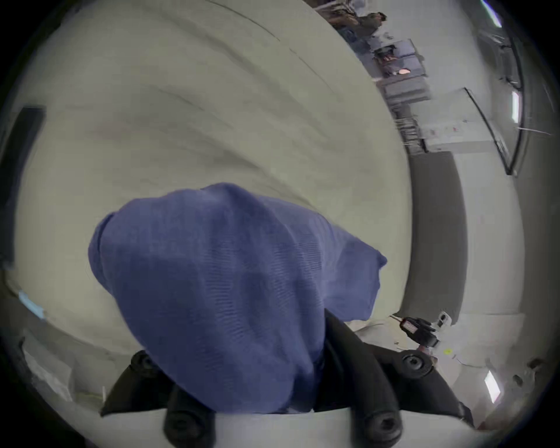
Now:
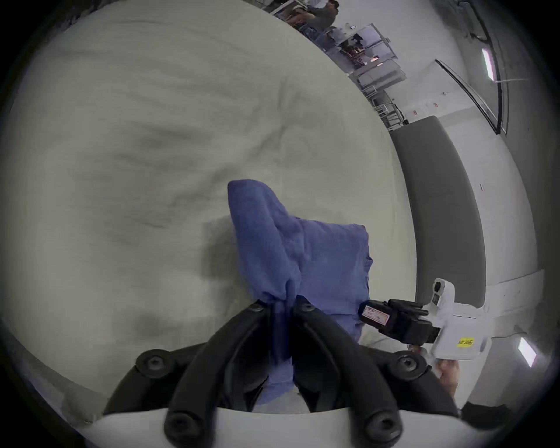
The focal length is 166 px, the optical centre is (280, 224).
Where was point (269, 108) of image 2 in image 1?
[352, 161]
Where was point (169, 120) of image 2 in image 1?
[315, 172]
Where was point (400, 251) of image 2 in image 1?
[398, 263]
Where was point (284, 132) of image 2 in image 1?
[357, 181]
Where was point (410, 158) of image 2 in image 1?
[422, 184]
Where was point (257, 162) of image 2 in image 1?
[347, 204]
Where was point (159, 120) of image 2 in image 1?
[311, 171]
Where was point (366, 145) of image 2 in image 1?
[392, 178]
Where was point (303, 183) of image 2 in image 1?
[361, 216]
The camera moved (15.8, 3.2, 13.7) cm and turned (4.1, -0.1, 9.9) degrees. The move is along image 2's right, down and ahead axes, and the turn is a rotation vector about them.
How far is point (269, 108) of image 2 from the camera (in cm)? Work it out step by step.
Match in image 1: (352, 161)
Lens distortion: too large to triangulate
Estimated depth ≈ 21.6 cm
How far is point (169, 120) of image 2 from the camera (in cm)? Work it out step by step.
Match in image 1: (315, 172)
Lens distortion: too large to triangulate
Estimated depth ≈ 12.4 cm
